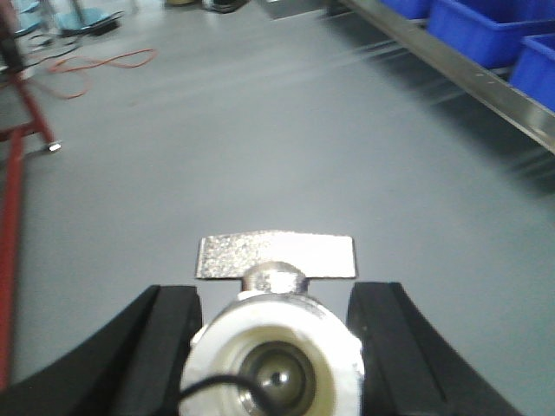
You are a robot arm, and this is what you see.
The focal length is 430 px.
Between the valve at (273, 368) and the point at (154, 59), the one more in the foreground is the valve at (273, 368).
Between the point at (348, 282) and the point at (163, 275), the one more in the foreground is the point at (348, 282).
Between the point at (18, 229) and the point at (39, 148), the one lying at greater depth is the point at (39, 148).
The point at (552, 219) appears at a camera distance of 1.5 m.
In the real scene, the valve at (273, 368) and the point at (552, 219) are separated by 1.7 m, point to point.
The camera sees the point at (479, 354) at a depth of 1.2 m.
